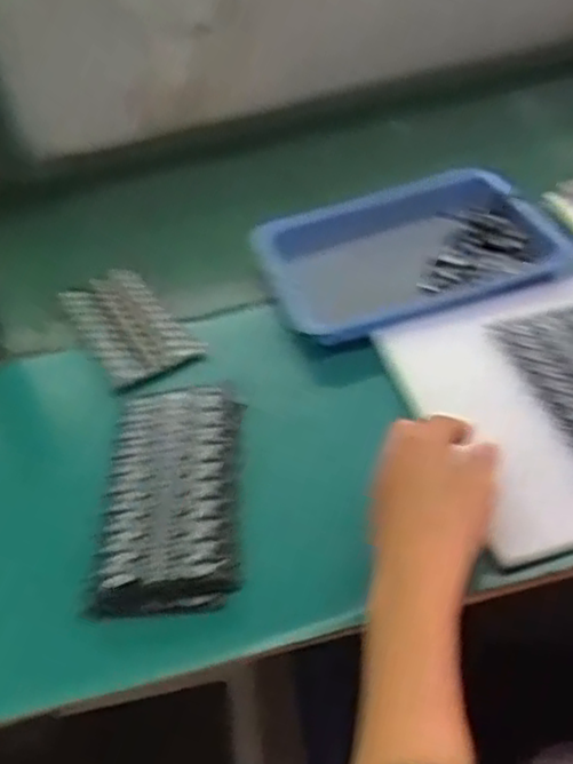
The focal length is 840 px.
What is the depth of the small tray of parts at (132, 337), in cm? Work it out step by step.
Edge pixels: (109, 270), (170, 371)
True span ≈ 9.5 cm
Span in the image = √((170 - 109)² + (371 - 270)²) = 118 px
Distance from the camera = focal length · true span / span in the image = 840 · 9.5 / 118 = 67.6 cm
